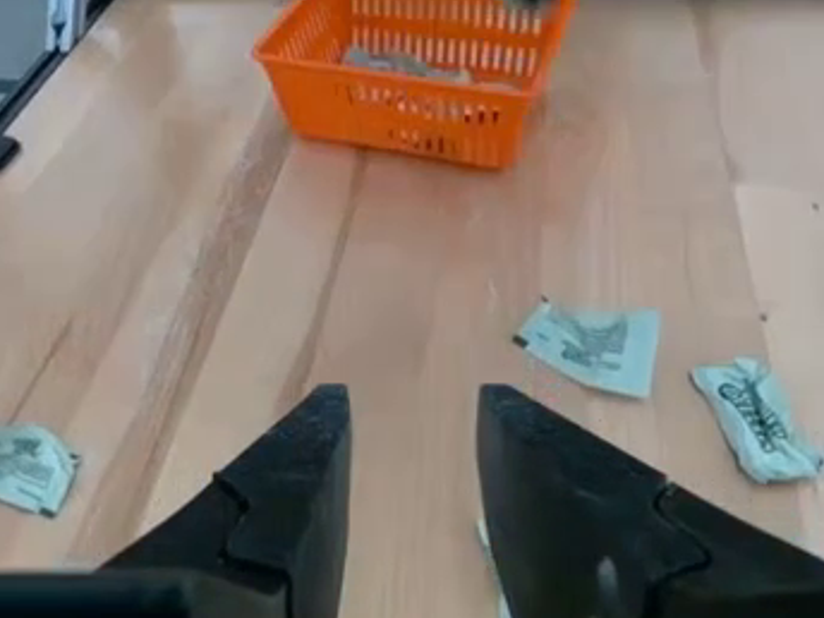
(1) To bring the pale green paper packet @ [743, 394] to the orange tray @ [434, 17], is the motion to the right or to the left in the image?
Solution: Left.
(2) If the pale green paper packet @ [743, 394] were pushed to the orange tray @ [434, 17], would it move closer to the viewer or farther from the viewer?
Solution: Farther.
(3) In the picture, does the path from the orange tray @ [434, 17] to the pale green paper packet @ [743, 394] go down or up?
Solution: Down.
